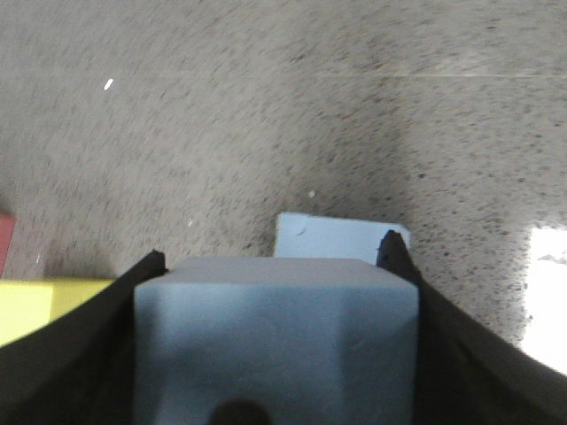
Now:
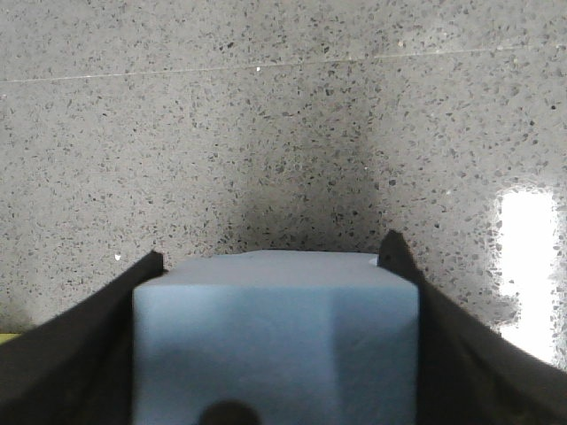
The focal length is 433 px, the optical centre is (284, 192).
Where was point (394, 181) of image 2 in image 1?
[423, 175]
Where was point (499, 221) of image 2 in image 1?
[505, 212]
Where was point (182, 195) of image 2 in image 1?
[247, 175]
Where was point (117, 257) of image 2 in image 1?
[189, 222]
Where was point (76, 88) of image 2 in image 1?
[170, 82]
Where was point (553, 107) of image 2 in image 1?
[557, 125]
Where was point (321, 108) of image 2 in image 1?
[368, 113]
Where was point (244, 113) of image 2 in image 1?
[305, 113]
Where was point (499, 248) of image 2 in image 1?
[504, 233]
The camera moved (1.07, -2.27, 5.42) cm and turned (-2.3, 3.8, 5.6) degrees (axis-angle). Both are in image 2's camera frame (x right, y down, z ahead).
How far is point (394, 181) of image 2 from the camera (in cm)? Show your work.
Match in image 1: (423, 175)
Lens distortion: small
Without the rotation = (423, 175) rotated by (2.3, -3.8, -5.6) degrees = (389, 146)
Shift in y = 146 - 181 = -35 px
Pixels from centre = 146 - 192 = -46 px
Depth = (focal length * move down - pixels from centre * move ahead) / shift = (433 * (-2.27) - (-46) * 5.42) / (-35) = (-982.91 - (-249.32)) / (-35) = -733.59 / (-35) = 21.0 cm
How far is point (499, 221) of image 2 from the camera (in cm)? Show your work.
Match in image 1: (505, 212)
Lens distortion: small
Without the rotation = (505, 212) rotated by (2.3, -3.8, -5.6) degrees = (470, 175)
Shift in y = 175 - 221 = -46 px
Pixels from centre = 175 - 192 = -17 px
Depth = (focal length * move down - pixels from centre * move ahead) / shift = (433 * (-2.27) - (-17) * 5.42) / (-46) = (-982.91 - (-92.14)) / (-46) = -890.77 / (-46) = 19.4 cm
